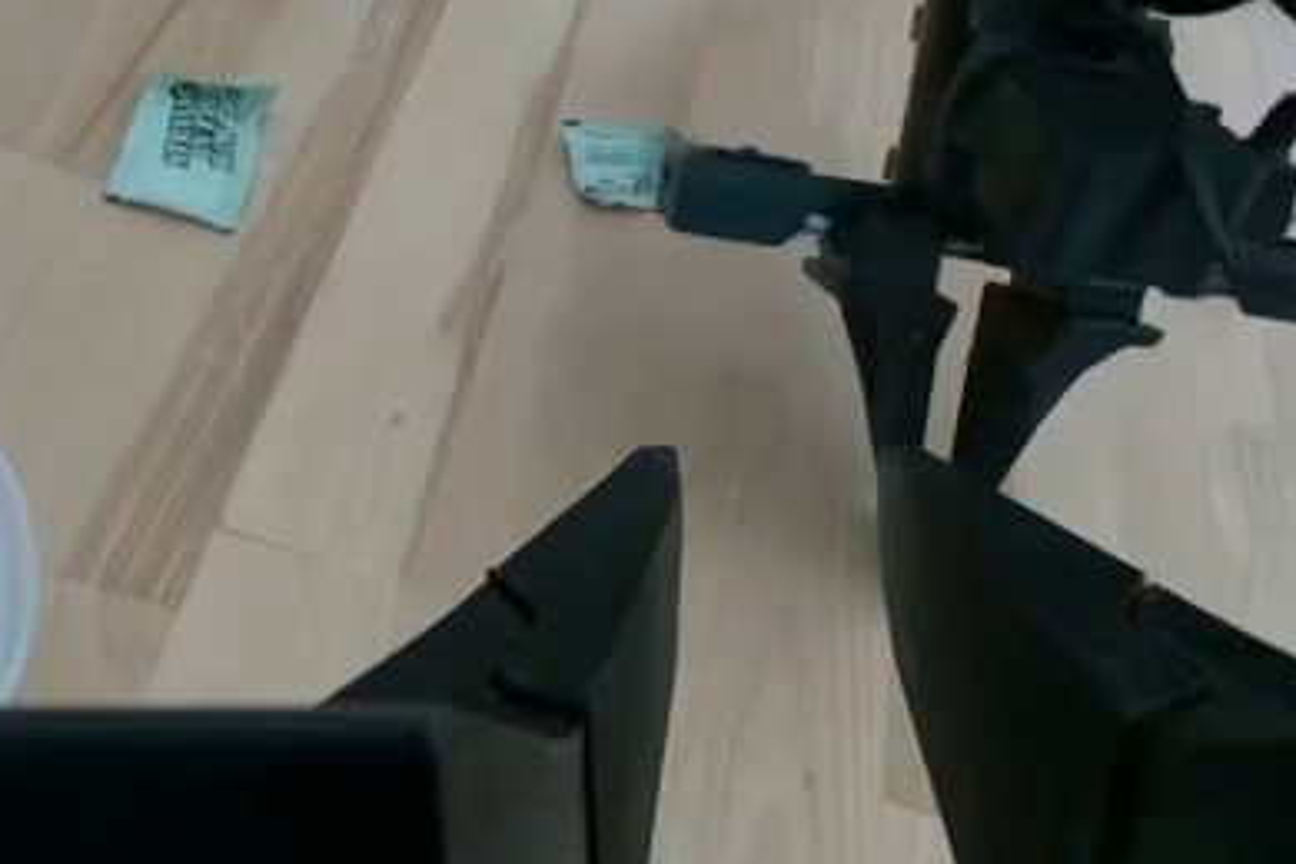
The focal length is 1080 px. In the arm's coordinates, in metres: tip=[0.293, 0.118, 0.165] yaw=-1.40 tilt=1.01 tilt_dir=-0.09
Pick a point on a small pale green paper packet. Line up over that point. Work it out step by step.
Small pale green paper packet: pixel (187, 154)
Spot straight below the gripper: (425, 794)
Offset right in the picture ≈ -0.089 m
Offset up in the picture ≈ 0.156 m
Picture right, in the arm's axes = (cos(yaw), sin(yaw)) = (cos(-1.40), sin(-1.40)) = (0.170, -0.985)
Picture up, in the arm's axes = (-sin(yaw), cos(yaw)) = (0.985, 0.170)
Move = offset right × picture right + offset up × picture up = -0.089 × (0.170, -0.985) + 0.156 × (0.985, 0.170) = (0.139, 0.114) m
Target = tip + move = (0.293, 0.118) + (0.139, 0.114) = (0.432, 0.232) m
Length of the move = √(0.139² + 0.114²) = 0.180 m
Already lined up (within 0.02 m)? 0.180 ≥ 0.02, so no
